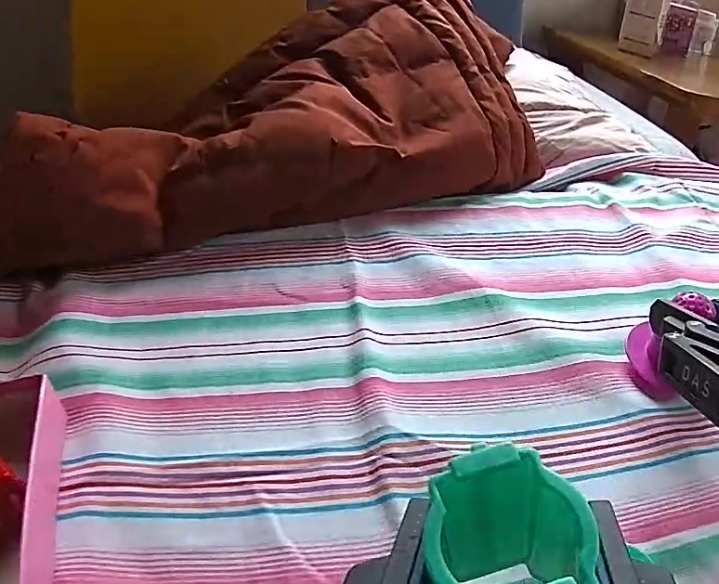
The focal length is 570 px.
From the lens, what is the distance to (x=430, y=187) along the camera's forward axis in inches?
17.01

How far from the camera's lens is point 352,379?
287 millimetres

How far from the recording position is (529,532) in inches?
4.31

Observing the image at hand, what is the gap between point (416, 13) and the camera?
520mm

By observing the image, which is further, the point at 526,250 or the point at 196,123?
the point at 196,123

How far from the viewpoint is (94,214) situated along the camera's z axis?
0.352 metres

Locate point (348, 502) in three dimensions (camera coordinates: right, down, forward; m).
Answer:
(-0.007, 0.087, 0.227)

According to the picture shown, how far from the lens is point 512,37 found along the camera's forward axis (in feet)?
2.973

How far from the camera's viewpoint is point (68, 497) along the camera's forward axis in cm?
22.1

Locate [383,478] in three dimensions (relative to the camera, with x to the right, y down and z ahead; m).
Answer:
(0.008, 0.079, 0.234)

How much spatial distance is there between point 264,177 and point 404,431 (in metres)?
0.209

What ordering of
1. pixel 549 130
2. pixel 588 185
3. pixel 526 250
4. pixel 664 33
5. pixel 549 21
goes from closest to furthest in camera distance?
pixel 526 250
pixel 588 185
pixel 549 130
pixel 664 33
pixel 549 21

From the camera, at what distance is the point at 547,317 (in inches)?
12.75

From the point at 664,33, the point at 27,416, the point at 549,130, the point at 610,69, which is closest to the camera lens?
the point at 27,416

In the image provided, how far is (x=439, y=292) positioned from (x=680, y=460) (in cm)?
17.1

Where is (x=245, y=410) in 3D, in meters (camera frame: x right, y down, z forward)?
(-0.057, 0.055, 0.270)

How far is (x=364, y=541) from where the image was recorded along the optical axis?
210 mm

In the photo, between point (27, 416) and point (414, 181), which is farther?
point (414, 181)

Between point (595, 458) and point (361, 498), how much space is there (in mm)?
111

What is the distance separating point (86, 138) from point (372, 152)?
205 mm

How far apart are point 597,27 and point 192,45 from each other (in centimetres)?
93.8

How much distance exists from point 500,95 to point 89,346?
392 mm

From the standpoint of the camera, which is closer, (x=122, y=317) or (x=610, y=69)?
(x=122, y=317)
